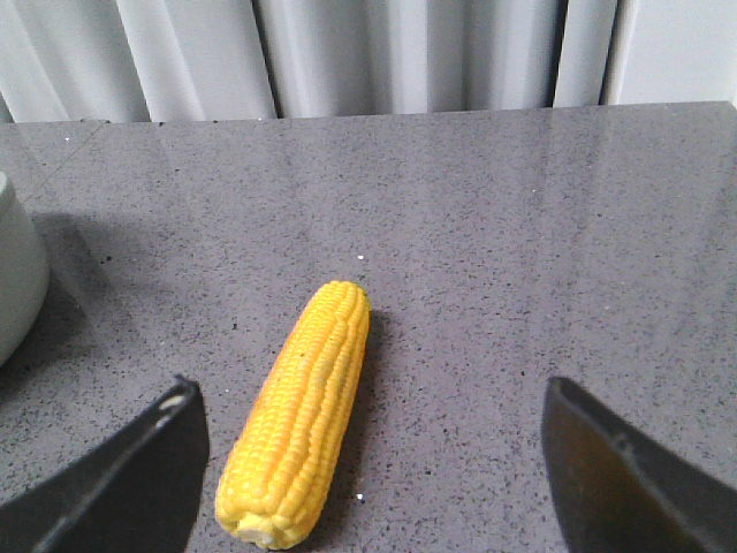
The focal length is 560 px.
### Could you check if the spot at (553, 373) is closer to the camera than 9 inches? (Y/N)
N

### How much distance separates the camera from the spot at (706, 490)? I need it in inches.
I'd estimate 2.9 inches.

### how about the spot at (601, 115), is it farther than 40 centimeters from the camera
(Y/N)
Y

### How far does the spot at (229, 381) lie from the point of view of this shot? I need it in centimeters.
It's roughly 34.9 centimeters from the lens.

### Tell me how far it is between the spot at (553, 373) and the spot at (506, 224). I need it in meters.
~0.152 meters

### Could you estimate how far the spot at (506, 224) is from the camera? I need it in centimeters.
It's about 45.1 centimeters away.

